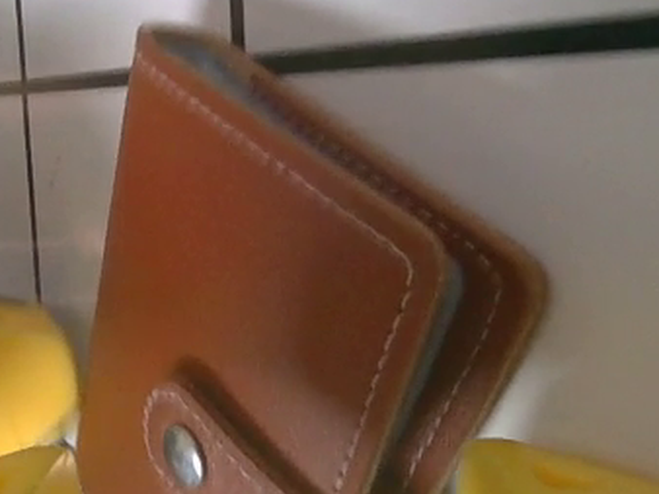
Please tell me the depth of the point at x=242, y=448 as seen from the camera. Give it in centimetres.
11.1 centimeters
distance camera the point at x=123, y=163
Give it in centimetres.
12.9 centimeters
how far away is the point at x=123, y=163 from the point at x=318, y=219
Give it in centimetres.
4.9 centimeters
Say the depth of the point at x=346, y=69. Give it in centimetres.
11.2 centimeters
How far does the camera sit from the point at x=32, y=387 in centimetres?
16.2 centimeters
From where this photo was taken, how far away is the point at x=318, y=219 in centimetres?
9.5 centimeters
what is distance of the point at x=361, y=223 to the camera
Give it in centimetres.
9.0 centimeters
